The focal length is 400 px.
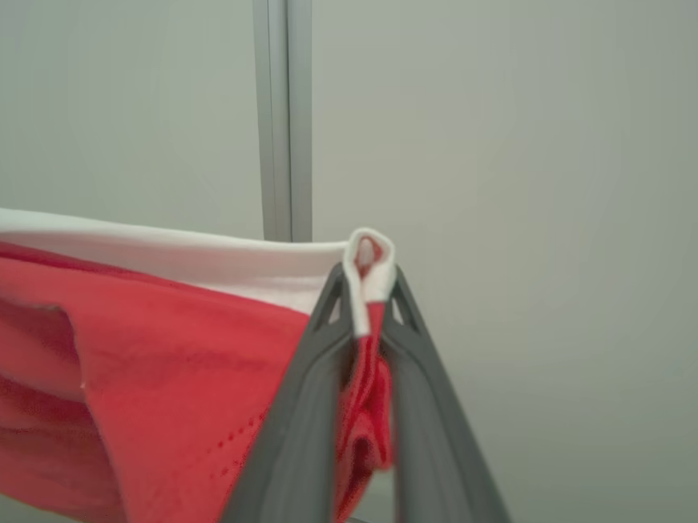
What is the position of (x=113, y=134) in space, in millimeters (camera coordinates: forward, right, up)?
(533, -316, 171)

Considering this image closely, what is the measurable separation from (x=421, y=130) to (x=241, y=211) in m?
0.25

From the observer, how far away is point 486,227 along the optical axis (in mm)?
446

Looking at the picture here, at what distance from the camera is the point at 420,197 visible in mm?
455

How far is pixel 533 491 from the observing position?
1.777ft

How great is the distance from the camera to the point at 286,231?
1.695ft

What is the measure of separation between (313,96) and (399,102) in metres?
0.10

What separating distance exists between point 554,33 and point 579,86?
0.06 m

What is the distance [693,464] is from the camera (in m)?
0.47

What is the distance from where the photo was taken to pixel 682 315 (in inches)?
16.39

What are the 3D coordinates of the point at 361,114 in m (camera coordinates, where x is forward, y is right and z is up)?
(0.446, 0.014, 0.169)

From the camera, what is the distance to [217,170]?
51.2 cm

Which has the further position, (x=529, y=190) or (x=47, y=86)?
(x=47, y=86)

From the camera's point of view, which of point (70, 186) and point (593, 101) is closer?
point (593, 101)

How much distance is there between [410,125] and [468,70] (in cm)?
8.2

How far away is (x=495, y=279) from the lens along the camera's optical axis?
1.515ft

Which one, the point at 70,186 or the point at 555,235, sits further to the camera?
the point at 70,186
